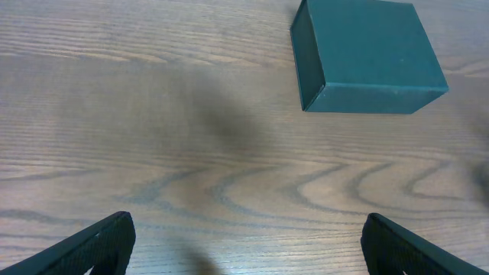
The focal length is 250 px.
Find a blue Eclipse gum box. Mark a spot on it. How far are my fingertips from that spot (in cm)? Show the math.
Where the fingertips would meet: pixel (244, 225), depth ≈ 9.5 cm
Blue Eclipse gum box: pixel (369, 69), depth ≈ 35.7 cm
Ahead = object depth - fingertip depth = 35.7 - 9.5 = 26.2 cm
Right of the fingertips ≈ 17.9 cm
Down from the fingertips ≈ -13.2 cm
Distance = √(ahead² + right² + down²) = √(26.2² + 17.9² + (-13.2)²) = 34.4 cm
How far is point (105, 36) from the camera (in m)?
0.408
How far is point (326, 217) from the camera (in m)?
0.356
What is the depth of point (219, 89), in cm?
40.5
